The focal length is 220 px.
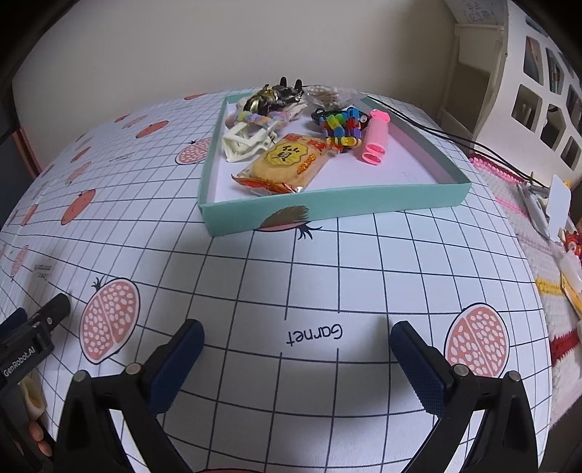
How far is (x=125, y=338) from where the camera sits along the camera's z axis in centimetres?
10.6

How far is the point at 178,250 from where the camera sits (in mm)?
144

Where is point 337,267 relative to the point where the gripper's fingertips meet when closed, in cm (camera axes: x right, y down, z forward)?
(2.5, -2.9, 0.8)

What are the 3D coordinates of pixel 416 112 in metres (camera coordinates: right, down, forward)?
(0.259, -0.307, 0.353)

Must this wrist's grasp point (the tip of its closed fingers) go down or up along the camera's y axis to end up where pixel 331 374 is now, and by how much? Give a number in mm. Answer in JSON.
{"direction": "down", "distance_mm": 23}

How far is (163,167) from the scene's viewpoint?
0.215m

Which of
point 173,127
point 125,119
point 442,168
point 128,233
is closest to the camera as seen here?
point 128,233

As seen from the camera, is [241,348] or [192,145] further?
[192,145]

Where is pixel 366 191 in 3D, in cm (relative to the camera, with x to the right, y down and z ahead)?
(4.9, -4.4, 14.4)

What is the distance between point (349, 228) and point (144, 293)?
0.149 m

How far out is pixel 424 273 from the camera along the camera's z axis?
0.133 m

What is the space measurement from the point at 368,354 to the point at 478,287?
4.15 inches

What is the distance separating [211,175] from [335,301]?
14.2cm

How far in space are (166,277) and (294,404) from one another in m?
0.110

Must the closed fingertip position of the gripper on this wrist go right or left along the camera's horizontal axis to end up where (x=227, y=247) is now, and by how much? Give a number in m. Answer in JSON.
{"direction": "left", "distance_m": 0.046}

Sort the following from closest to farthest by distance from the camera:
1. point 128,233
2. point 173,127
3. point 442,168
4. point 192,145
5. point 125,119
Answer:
1. point 128,233
2. point 442,168
3. point 192,145
4. point 173,127
5. point 125,119

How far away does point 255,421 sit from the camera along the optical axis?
86 millimetres

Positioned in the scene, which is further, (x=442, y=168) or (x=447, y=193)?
(x=442, y=168)

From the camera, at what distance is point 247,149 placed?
19.0cm

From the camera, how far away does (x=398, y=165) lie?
0.206 metres

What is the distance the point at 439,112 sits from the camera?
16.18 inches

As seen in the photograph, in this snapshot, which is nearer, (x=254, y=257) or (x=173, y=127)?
(x=254, y=257)

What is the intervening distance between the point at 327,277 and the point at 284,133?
0.196 meters

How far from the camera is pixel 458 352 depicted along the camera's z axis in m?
0.101

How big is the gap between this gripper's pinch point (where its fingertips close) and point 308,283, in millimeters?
21

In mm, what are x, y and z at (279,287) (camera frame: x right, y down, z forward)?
(-9, 18, 129)
